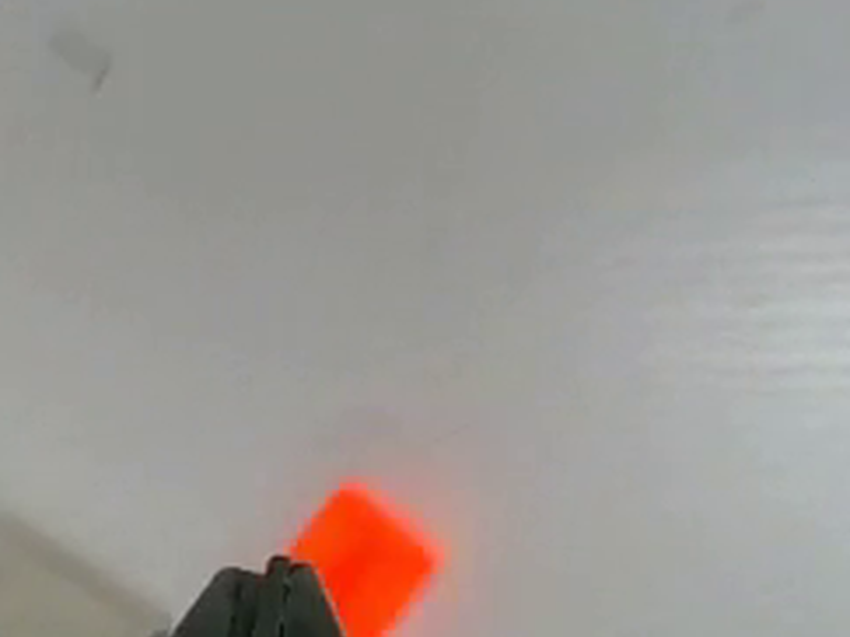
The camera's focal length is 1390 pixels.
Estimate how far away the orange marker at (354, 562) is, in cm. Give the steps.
Real size ≈ 2.6 cm
Endpoints: (310, 523), (407, 608)
Apparent size = √((407 − 310)² + (608 − 523)²) = 129 px
Distance from the camera = focal length × real size / apparent size = 1390 × 2.6 / 129 = 28.0 cm
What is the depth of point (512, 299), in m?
0.287
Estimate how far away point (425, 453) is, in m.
0.289
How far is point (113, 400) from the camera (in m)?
0.312
